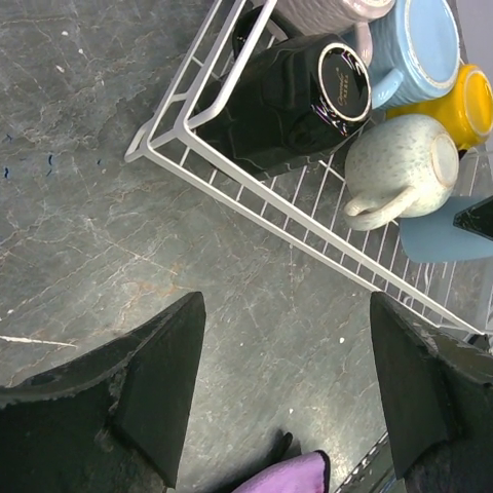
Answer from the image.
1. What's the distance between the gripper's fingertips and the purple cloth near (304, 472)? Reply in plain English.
Approximately 31.4 cm.
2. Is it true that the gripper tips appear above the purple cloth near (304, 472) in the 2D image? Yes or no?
Yes.
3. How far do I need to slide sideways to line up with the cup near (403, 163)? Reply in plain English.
Probably 9.9 cm to the right.
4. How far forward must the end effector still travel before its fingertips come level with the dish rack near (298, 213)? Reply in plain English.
Close to 11.6 cm.
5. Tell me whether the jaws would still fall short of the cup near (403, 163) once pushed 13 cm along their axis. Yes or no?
yes
